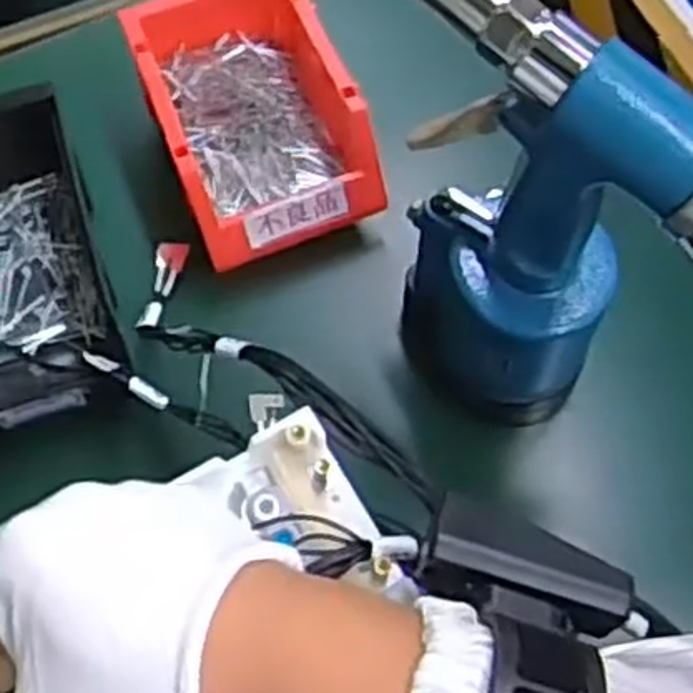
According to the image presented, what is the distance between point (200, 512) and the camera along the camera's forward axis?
0.373m

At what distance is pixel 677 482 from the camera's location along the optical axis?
735 millimetres

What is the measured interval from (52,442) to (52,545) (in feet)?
0.924

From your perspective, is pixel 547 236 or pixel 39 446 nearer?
pixel 547 236

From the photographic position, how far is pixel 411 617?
331 mm

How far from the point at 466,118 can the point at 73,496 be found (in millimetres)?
212

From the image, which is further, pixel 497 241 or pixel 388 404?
pixel 388 404

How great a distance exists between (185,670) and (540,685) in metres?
0.103

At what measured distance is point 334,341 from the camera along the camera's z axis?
2.025 ft

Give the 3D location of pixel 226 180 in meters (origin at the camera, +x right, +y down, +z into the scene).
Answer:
(-0.070, -0.098, 0.622)

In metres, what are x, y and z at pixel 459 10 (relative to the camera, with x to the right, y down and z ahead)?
(0.040, -0.118, 0.367)

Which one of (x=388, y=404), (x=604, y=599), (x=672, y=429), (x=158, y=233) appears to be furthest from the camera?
(x=672, y=429)

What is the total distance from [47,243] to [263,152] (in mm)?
139

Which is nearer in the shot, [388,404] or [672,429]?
[388,404]

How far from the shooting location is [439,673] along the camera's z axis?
0.311 meters

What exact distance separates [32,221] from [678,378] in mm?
424

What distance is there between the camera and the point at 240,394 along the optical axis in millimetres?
529

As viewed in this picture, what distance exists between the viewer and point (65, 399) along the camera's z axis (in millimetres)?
555

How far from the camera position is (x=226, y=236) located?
0.592 metres

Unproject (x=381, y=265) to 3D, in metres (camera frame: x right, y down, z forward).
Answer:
(0.021, -0.049, 0.642)

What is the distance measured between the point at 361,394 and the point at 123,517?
0.859 ft

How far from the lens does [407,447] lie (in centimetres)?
58.5

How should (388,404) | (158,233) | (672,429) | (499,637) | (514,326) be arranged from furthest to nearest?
(672,429), (158,233), (388,404), (514,326), (499,637)
